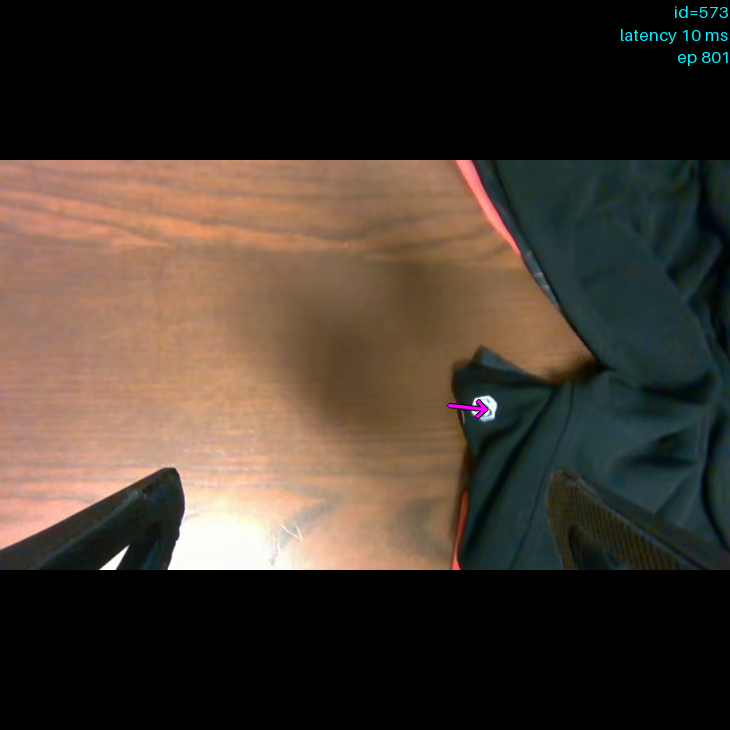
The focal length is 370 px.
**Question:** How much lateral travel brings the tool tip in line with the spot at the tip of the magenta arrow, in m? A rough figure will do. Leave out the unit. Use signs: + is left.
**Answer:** -0.09

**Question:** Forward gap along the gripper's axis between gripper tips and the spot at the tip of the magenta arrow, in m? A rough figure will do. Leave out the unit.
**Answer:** 0.16

